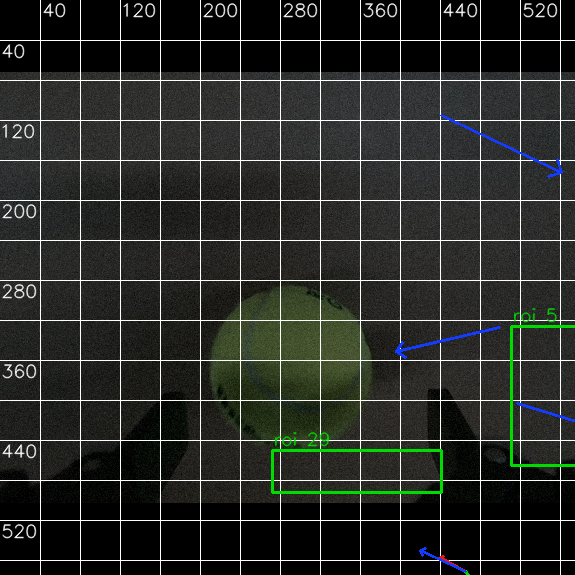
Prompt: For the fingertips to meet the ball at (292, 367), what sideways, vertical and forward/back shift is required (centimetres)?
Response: 0.4 cm to the left, 2.0 cm up, 1.6 cm back.

